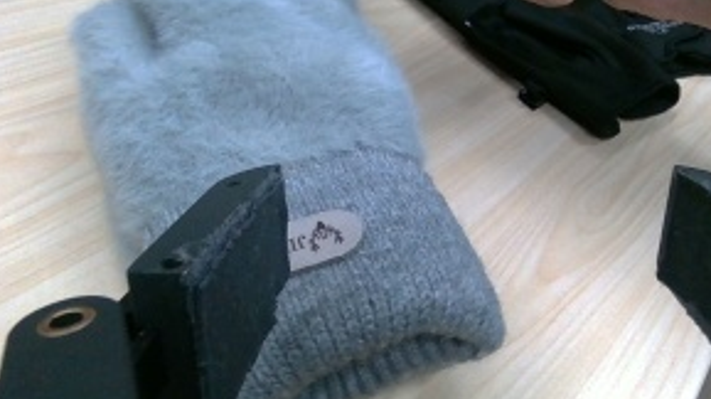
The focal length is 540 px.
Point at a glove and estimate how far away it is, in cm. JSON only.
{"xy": [242, 77], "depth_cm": 17.1}
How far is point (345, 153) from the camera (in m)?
0.164
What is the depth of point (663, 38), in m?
0.370
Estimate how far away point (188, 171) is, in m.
0.159
